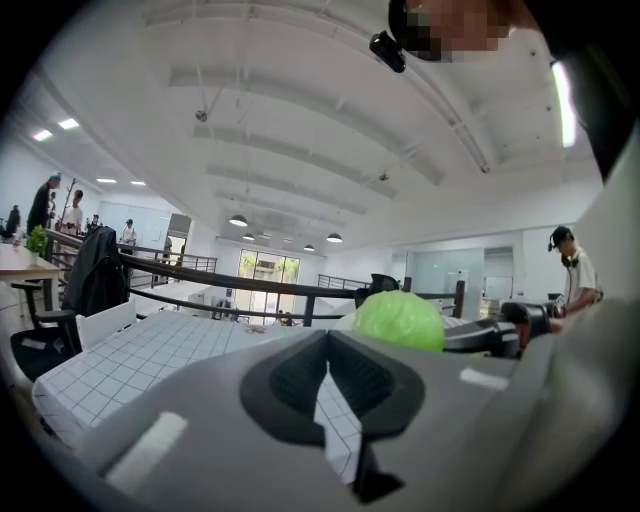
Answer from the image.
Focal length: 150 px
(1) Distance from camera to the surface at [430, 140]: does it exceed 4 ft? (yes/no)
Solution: yes
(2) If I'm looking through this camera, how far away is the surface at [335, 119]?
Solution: about 6.1 ft
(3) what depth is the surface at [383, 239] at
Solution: about 14.7 ft
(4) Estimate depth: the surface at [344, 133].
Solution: about 7.6 ft
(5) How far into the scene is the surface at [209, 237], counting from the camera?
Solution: about 16.9 ft
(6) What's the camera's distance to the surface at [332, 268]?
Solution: about 20.9 ft
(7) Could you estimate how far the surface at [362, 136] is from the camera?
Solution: about 7.3 ft
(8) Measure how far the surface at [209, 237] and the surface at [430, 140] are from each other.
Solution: about 24.1 ft
